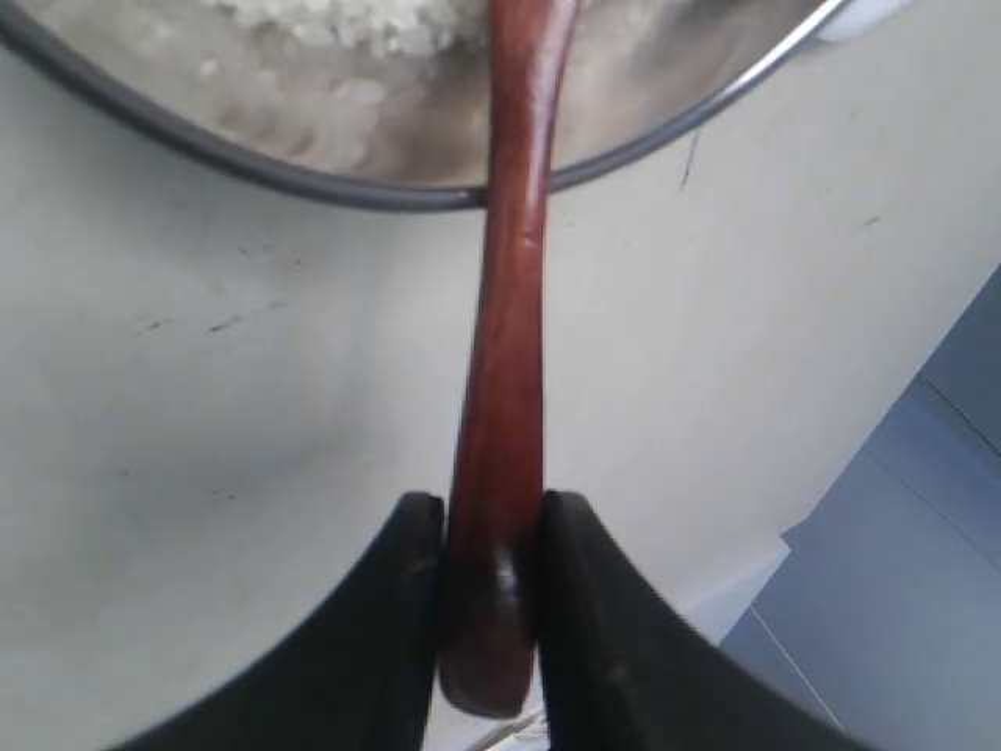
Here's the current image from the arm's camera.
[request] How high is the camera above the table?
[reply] 13.4 cm
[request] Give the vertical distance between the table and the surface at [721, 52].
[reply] 5.7 cm
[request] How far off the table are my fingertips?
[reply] 9.1 cm
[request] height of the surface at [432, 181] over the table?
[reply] 6.3 cm
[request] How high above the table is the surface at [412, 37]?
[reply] 4.1 cm
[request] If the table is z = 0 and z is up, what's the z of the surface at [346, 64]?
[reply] 3.9 cm
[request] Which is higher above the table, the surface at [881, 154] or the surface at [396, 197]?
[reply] the surface at [396, 197]
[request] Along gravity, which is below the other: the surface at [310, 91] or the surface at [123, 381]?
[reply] the surface at [123, 381]
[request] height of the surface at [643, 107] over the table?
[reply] 5.8 cm
